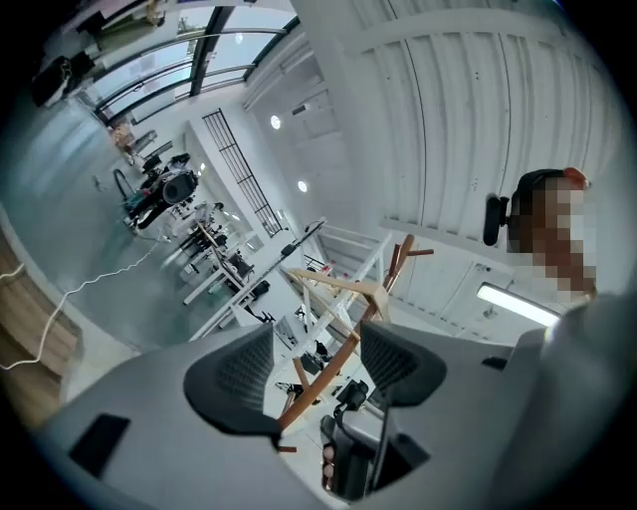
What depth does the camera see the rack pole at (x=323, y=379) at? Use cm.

29.4

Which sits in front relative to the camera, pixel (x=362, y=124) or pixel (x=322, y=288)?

pixel (x=322, y=288)

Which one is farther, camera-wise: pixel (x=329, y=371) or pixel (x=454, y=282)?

pixel (x=454, y=282)

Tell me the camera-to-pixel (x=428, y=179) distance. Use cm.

120.8

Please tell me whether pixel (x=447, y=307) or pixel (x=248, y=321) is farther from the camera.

pixel (x=447, y=307)

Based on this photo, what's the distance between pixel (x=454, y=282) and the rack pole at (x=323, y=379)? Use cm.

241.6

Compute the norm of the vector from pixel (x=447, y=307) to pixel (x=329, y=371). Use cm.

295.2

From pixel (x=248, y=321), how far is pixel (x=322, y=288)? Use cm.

53.9

